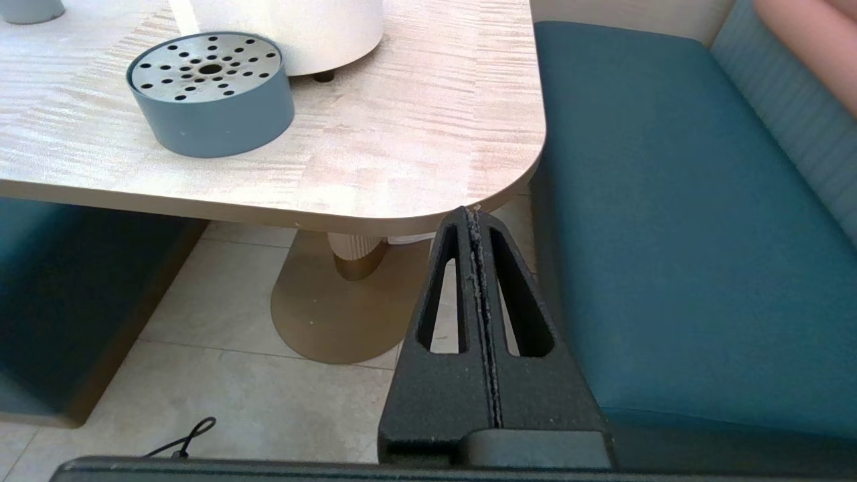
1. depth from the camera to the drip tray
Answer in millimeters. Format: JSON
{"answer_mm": 330}
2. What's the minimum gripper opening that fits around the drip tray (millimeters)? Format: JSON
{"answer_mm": 114}
